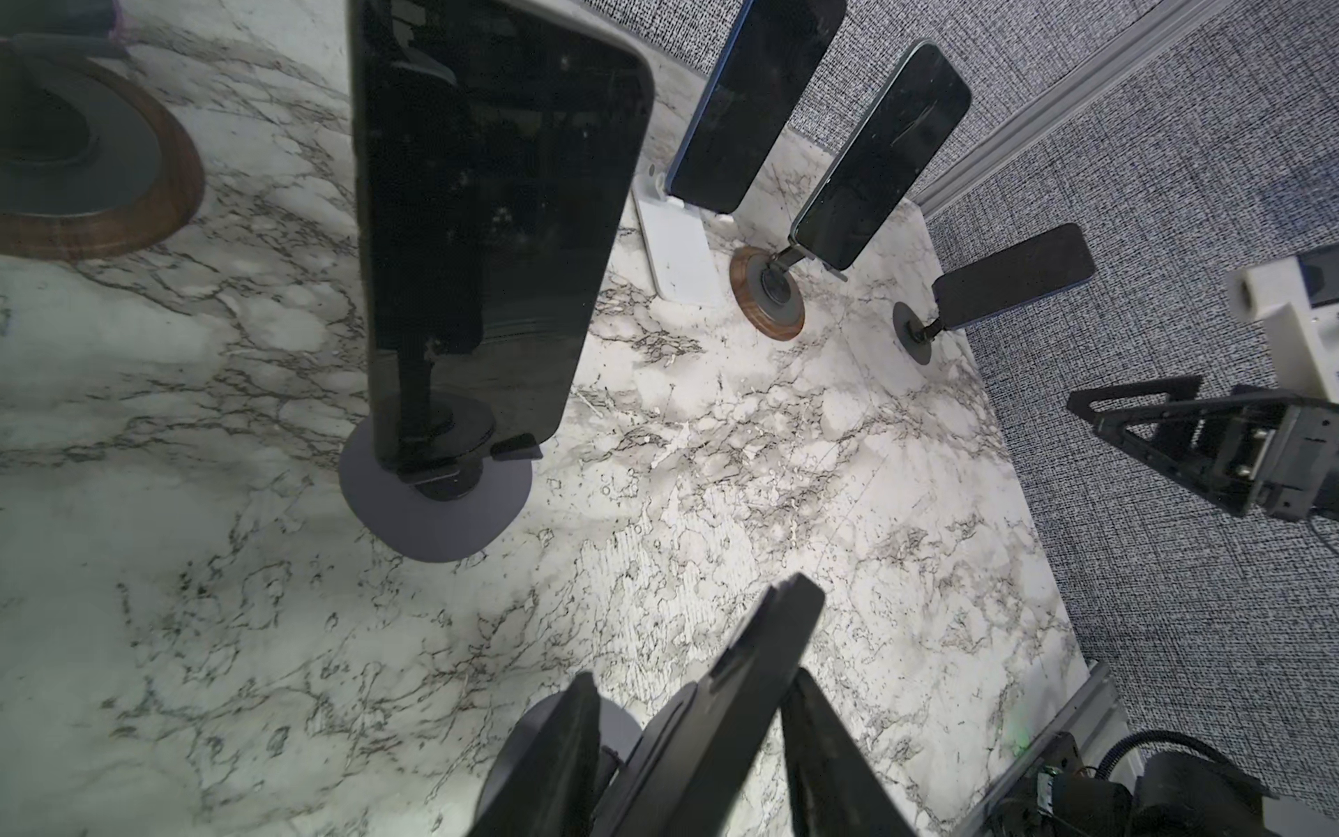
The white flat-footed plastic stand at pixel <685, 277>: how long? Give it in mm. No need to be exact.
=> roughly 119mm
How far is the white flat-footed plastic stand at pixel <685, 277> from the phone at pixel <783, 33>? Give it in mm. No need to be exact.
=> roughly 160mm
